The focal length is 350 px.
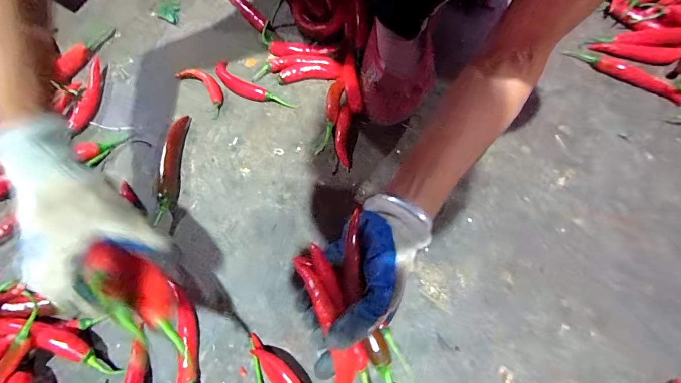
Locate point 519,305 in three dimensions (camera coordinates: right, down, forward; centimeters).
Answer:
(19.1, 12.2, 37.3)

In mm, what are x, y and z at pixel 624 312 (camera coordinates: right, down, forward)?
(303, 129, 372)

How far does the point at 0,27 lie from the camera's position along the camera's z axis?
0.237 m

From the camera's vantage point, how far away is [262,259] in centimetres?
38.8

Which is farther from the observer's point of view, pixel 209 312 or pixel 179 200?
pixel 179 200

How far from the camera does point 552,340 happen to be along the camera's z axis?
1.181 feet

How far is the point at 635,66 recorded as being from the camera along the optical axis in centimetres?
51.3

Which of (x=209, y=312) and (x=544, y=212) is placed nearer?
(x=209, y=312)

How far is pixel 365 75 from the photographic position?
0.453 m

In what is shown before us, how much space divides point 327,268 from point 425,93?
27.4 cm

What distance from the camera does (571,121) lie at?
472 millimetres

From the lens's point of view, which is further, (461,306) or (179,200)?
(179,200)

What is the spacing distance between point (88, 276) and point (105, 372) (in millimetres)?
154

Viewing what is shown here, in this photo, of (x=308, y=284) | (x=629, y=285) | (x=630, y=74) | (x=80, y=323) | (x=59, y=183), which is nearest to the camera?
(x=59, y=183)

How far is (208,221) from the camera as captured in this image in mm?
402

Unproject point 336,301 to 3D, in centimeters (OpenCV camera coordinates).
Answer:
(-0.4, 9.4, 29.8)

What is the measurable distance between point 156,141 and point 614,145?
1.971ft

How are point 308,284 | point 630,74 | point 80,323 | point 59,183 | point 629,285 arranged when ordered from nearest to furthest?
point 59,183, point 308,284, point 80,323, point 629,285, point 630,74

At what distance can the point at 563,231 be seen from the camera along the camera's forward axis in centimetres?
40.6

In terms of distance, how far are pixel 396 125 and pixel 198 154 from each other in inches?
10.06

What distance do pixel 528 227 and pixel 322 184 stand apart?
0.250 meters

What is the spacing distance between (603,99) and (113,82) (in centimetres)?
67.6

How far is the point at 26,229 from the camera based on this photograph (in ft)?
0.786
